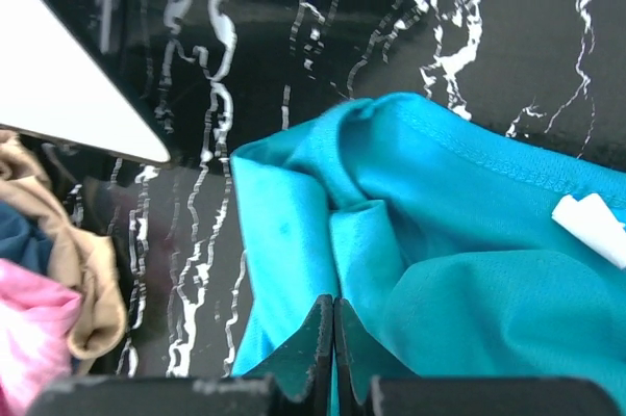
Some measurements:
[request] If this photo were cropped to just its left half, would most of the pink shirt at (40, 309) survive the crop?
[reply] yes
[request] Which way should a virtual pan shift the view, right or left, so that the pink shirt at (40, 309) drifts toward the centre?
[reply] left
